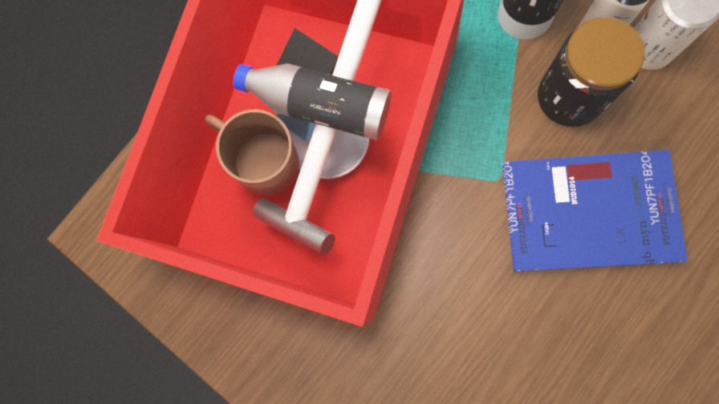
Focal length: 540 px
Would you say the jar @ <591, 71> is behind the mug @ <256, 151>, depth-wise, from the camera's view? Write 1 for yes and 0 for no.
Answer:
0
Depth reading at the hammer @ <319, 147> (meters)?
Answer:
It's about 0.618 m away.
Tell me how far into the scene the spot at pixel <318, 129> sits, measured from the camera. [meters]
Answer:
Maybe 0.616 m.
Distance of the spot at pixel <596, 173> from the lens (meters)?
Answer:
Its depth is about 0.699 m.
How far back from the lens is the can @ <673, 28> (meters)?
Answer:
Estimated at 0.628 m.
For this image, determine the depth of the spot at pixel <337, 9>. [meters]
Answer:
Looks like 0.743 m.
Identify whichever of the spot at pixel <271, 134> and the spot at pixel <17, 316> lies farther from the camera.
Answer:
I think the spot at pixel <17, 316>.
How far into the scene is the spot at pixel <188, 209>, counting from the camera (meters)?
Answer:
About 0.746 m.
